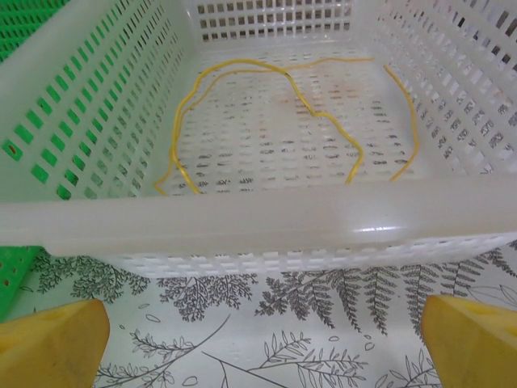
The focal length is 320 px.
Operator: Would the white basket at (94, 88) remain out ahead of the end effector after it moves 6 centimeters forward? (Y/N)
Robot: Y.
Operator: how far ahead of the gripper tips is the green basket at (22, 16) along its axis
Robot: Approx. 31.0 centimeters.
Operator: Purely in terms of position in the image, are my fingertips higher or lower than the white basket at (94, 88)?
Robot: The fingertips are lower in the image.
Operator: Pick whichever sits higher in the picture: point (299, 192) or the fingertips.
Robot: In the picture, point (299, 192) appears higher than the fingertips.
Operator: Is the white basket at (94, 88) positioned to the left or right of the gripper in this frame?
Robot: Left, that's it.
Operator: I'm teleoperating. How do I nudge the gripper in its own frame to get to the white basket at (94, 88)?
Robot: The gripper should go 10.0 centimeters to the left, 5.0 centimeters up and 12.8 centimeters forward.
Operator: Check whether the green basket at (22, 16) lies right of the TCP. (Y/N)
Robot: N.
